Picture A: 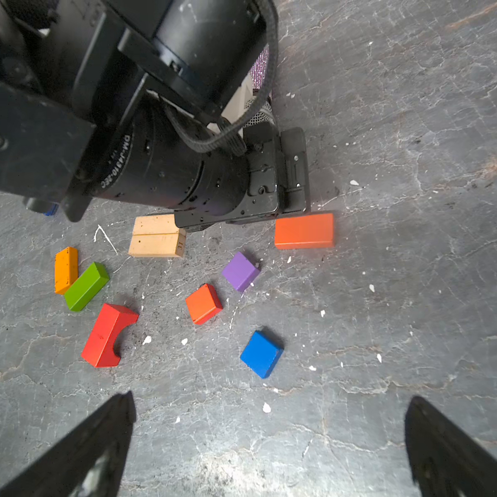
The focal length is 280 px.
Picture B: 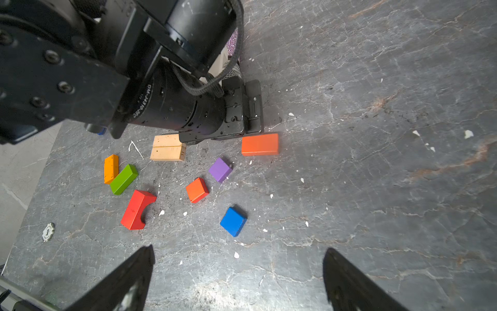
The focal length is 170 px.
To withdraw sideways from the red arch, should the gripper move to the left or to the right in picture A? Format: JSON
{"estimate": "right"}

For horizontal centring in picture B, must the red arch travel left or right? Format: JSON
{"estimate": "right"}

